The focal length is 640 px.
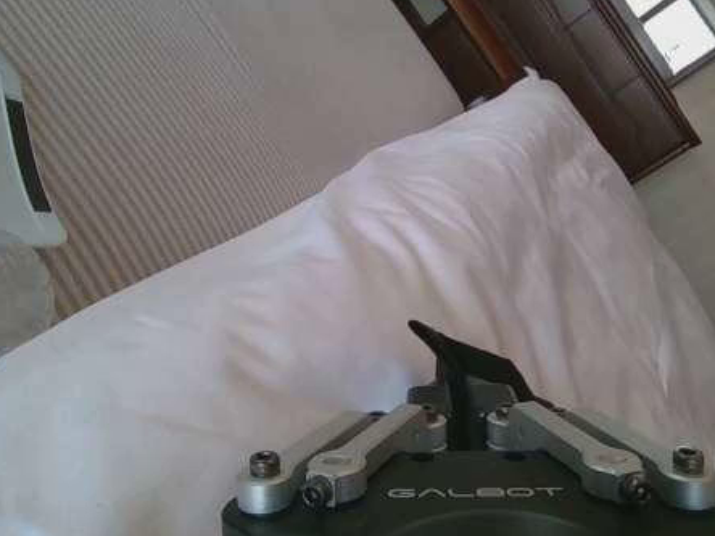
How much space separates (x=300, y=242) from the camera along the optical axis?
0.352 meters

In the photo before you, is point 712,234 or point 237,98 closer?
point 237,98

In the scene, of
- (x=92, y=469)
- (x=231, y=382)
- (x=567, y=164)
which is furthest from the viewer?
(x=567, y=164)

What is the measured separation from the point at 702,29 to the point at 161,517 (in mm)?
3437

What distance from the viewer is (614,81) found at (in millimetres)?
2698

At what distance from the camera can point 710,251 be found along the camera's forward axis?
10.538 feet

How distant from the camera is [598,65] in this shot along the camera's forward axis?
270.0 centimetres

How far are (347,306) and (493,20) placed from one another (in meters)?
2.838

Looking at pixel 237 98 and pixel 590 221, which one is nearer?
pixel 237 98

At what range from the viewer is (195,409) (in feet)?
0.622

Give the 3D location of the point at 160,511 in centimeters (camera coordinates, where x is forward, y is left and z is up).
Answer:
(16.0, 4.7, -5.9)

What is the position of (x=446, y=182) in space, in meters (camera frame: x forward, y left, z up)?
(0.502, -0.072, 0.068)

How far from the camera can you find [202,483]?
0.172 meters

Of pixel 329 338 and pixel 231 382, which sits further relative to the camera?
pixel 329 338

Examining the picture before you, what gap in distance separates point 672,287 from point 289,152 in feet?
2.590

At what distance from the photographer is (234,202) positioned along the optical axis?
1.805 ft

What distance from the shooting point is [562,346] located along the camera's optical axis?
44.3 centimetres

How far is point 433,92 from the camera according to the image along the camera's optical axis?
127.6cm

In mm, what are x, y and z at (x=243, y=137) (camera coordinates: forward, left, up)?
(615, 107, 124)

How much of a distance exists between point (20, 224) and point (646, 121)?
9.305 ft

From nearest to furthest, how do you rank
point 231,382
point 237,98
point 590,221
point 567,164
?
1. point 231,382
2. point 237,98
3. point 590,221
4. point 567,164

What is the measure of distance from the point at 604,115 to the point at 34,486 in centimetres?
295.8

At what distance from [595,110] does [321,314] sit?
9.298ft
